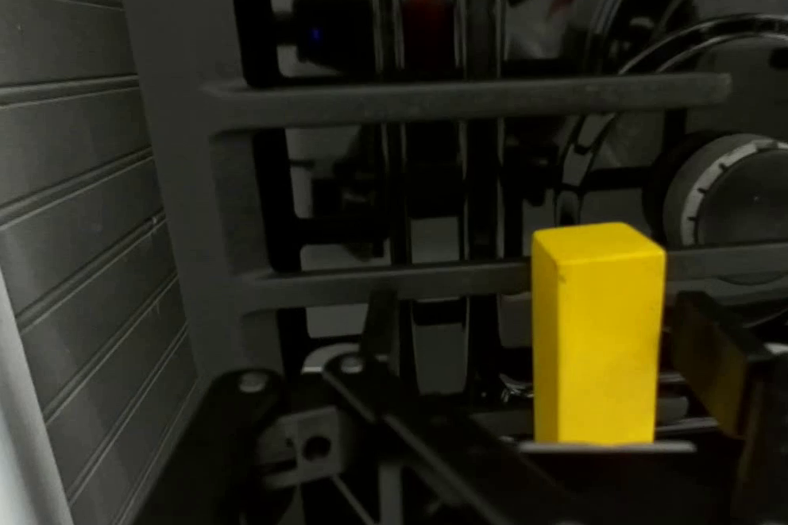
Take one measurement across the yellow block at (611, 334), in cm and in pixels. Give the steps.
True size ≈ 3.3 cm
Endpoints: (531, 334), (661, 334)
Size in the image = 661 − 531 = 130 px
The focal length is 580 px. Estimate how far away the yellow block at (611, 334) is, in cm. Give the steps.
Distance = focal length × true size ÷ size in the image = 580 × 3.3 ÷ 130 = 14.7 cm
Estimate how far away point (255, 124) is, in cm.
14.5
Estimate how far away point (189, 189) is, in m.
0.147
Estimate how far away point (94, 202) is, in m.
0.295
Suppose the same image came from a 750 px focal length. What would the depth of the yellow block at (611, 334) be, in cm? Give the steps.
Distance = focal length × true size ÷ size in the image = 750 × 3.3 ÷ 130 = 19.0 cm
